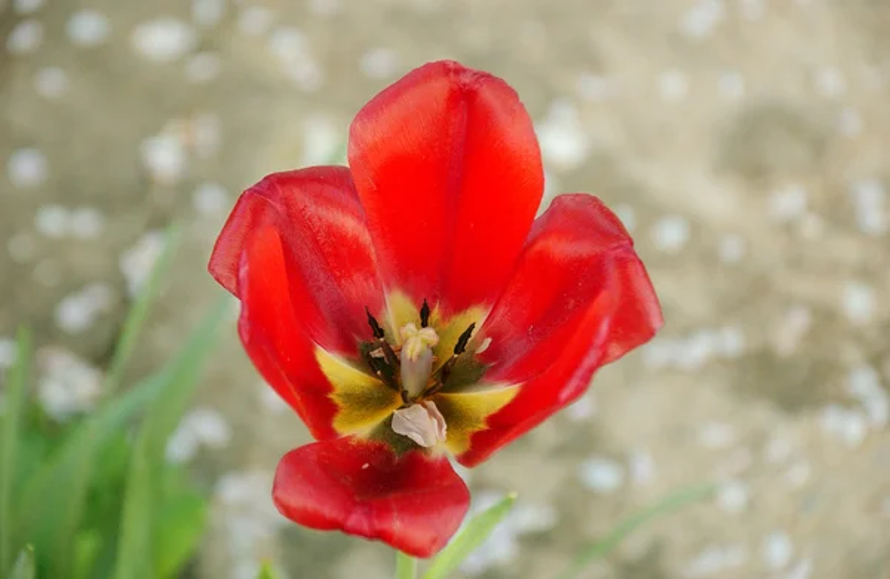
In the real scene, the red tulip at [423, 303] and the red petal at [564, 316] are separated by 35 millimeters, point to point.
Width-wise, the red tulip comes in at 94 millimeters.
From where the picture was taken, the green leaf at [86, 447] is about 393 millimeters away.
